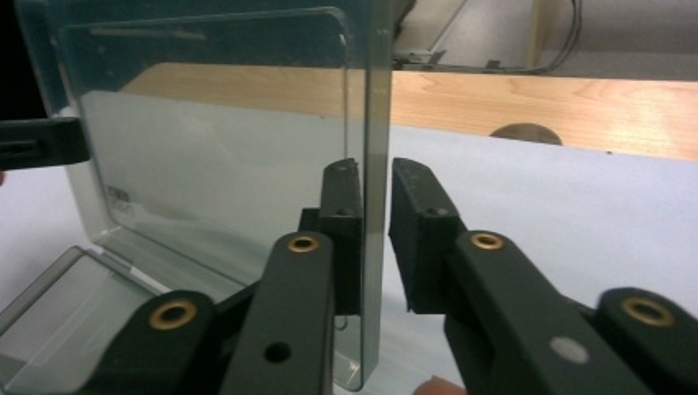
How much distance separates the camera from pixel [351, 221] in mm? Number only. -> 77
Can you tell how far pixel [525, 17] is from the camera in mm? Number only. -> 1607
Range to pixel [680, 295] in mm? Number only. -> 149
Report the depth value at pixel [496, 275]. Measure in mm. Number only. -> 63
